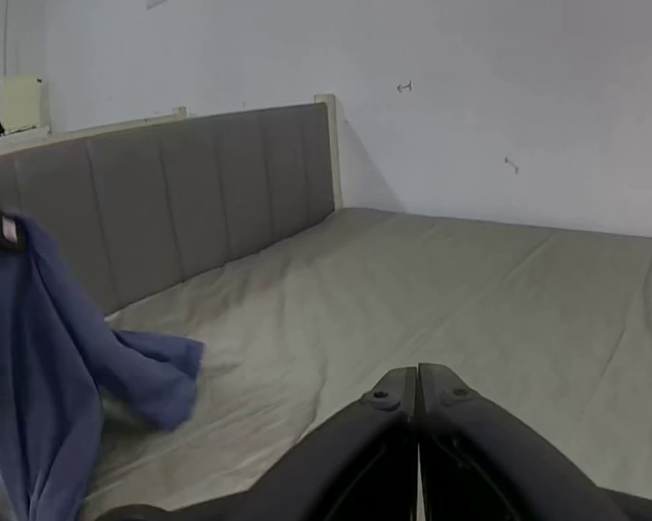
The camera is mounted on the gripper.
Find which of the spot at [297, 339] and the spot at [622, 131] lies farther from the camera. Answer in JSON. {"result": "spot at [622, 131]"}
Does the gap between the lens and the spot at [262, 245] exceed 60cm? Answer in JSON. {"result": true}
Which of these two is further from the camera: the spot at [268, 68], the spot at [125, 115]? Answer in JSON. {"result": "spot at [125, 115]"}
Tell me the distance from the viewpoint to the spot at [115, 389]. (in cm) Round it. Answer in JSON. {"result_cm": 46}
